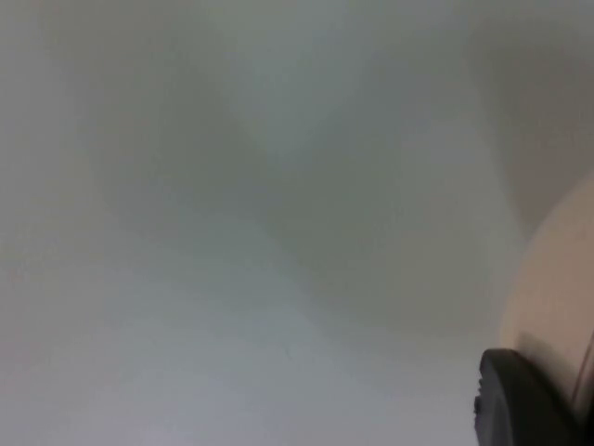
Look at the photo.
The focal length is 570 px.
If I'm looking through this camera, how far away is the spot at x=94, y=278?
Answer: about 23.4 centimetres
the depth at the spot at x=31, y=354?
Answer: about 23.9 centimetres
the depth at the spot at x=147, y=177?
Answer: about 22.6 centimetres
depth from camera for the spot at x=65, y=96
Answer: about 22.2 centimetres
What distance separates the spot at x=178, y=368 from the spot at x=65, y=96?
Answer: about 11.8 centimetres
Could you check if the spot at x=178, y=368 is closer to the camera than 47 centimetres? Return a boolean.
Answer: true
